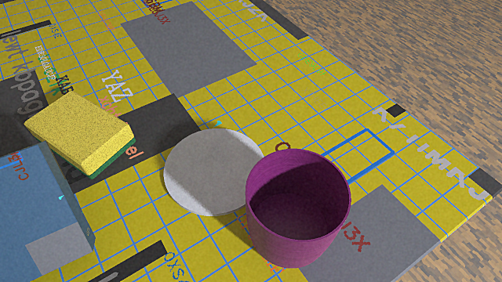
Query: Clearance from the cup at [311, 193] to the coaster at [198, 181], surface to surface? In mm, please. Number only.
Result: 7
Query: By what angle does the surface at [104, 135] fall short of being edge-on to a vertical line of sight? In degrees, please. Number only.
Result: 90
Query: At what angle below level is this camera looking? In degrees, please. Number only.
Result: 52
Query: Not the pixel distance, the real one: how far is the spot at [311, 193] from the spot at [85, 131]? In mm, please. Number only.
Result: 213
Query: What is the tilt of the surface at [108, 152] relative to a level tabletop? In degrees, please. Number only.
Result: 89
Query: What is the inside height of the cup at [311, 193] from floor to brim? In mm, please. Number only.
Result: 61
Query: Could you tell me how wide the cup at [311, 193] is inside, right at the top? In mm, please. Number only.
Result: 69
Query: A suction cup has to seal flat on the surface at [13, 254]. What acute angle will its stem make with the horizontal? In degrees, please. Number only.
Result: 42
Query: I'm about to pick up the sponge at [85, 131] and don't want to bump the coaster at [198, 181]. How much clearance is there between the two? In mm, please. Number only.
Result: 40
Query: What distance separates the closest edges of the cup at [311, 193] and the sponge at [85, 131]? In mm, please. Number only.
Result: 137
